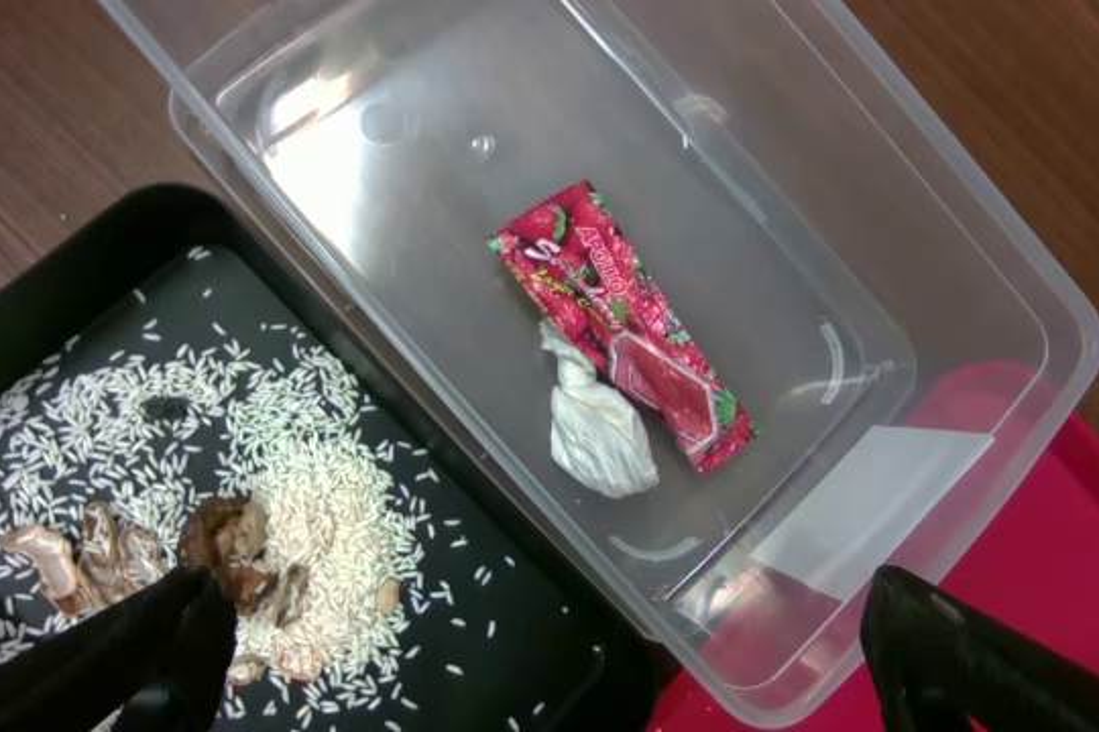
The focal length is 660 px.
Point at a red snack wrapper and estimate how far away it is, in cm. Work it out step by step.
Position in the image: (619, 328)
Endpoints: (535, 208), (722, 462)
Apparent span = √((722 - 535)² + (462 - 208)²) = 315 px
True span ≈ 13.4 cm
Depth = focal length × true span / apparent span = 660 × 13.4 / 315 = 28.1 cm
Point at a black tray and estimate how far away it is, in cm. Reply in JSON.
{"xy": [509, 592], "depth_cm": 27.6}
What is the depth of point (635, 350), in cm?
27.5
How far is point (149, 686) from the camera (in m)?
0.078
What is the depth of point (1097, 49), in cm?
37.3
